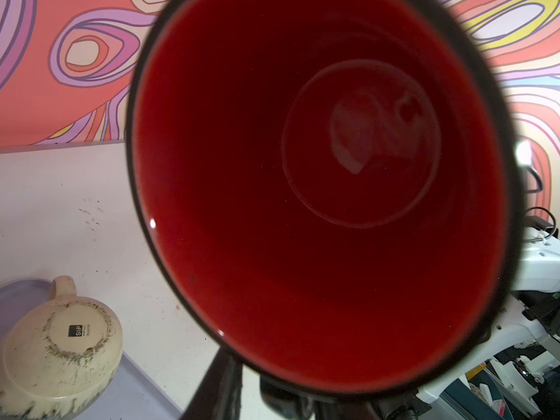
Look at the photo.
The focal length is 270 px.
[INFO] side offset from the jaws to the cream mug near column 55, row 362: left: 18.4 centimetres
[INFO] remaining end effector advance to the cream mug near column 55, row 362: 8.1 centimetres
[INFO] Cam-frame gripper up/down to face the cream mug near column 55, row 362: down
